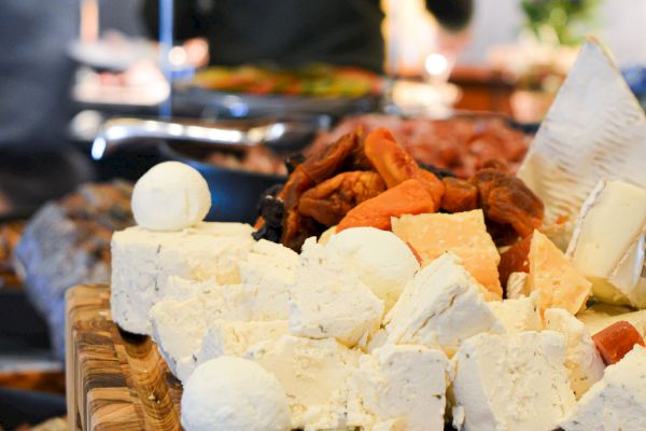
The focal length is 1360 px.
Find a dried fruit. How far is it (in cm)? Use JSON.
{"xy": [390, 206], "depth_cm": 62.4}
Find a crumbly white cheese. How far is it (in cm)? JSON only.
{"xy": [167, 261], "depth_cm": 63.4}
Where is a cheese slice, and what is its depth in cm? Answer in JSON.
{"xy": [440, 308], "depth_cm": 52.0}
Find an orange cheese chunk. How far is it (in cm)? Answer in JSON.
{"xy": [454, 241], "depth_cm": 60.8}
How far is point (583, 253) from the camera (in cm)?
62.1
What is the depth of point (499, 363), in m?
0.516
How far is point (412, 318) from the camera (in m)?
0.524
